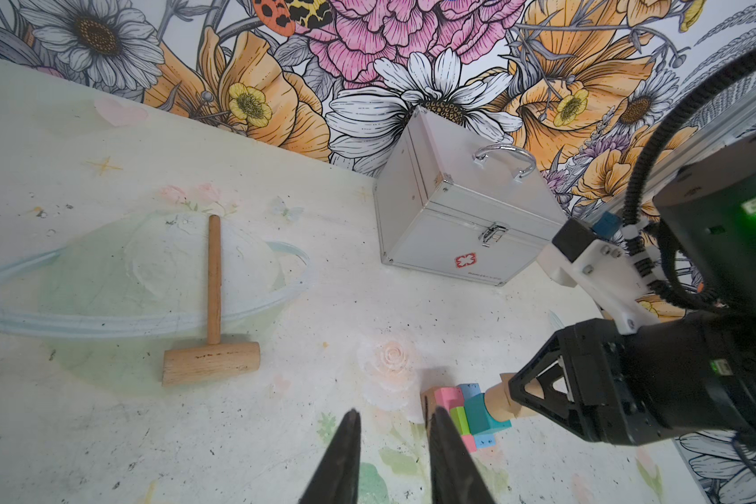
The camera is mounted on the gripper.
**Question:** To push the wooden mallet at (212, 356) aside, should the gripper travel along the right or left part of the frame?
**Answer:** left

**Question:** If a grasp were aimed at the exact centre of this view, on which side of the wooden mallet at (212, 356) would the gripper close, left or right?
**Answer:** right

